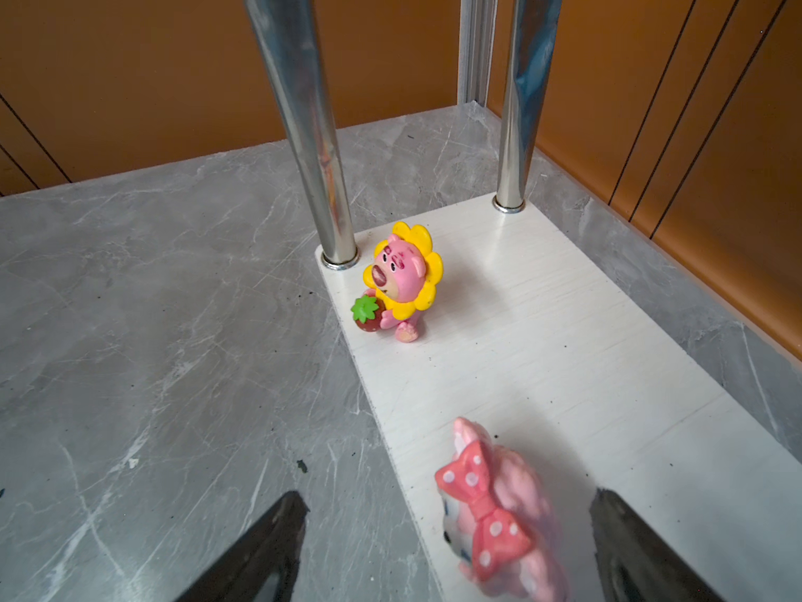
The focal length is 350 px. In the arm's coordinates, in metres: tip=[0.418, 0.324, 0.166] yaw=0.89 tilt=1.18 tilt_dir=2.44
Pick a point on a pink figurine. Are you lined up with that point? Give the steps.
Pink figurine: pixel (500, 523)
Spot straight below the gripper: (437, 561)
Gap right in the image ≈ 0.019 m
Gap up in the image ≈ 0.002 m
Image right, in the arm's axes = (cos(yaw), sin(yaw)) = (cos(0.89), sin(0.89)) = (0.629, 0.777)
Image up, in the arm's axes = (-sin(yaw), cos(yaw)) = (-0.777, 0.629)
Move = gap right × image right + gap up × image up = 0.019 × (0.629, 0.777) + 0.002 × (-0.777, 0.629) = (0.010, 0.016) m
Target = tip + move = (0.418, 0.324) + (0.010, 0.016) = (0.428, 0.340) m
Distance to move = √(0.010² + 0.016²) = 0.019 m
Lined up (within 0.02 m)? 0.019 < 0.02, so yes
